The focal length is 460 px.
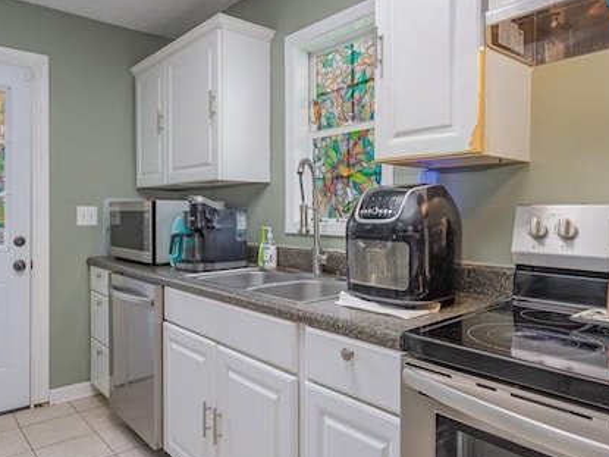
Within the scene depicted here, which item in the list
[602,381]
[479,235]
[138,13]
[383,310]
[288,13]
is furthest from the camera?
[138,13]

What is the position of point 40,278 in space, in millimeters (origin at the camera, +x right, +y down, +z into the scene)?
(-1569, 293, 2656)

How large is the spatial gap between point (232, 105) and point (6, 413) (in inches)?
84.9

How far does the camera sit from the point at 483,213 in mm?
1619

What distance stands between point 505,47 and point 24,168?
8.37ft

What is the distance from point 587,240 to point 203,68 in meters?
1.84

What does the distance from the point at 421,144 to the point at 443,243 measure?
308mm

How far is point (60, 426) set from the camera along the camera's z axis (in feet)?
8.07

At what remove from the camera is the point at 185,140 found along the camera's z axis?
8.14ft

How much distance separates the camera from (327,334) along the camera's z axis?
1.31 metres

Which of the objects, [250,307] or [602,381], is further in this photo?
[250,307]

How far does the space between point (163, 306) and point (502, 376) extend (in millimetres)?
1480

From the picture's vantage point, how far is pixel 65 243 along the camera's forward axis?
9.02ft

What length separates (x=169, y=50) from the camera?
2534 mm

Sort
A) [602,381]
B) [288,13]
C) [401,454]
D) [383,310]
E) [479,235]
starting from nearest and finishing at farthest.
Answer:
1. [602,381]
2. [401,454]
3. [383,310]
4. [479,235]
5. [288,13]

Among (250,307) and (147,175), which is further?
(147,175)

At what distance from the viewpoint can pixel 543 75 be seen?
1469 mm

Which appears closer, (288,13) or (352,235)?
(352,235)

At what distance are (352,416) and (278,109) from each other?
1.60m

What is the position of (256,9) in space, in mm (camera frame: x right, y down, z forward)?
(-273, -1218, 2484)

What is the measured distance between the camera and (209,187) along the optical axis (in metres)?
2.82

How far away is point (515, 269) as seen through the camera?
4.88 feet

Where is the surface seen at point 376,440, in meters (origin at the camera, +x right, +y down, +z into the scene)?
(0.17, 0.52, 1.19)
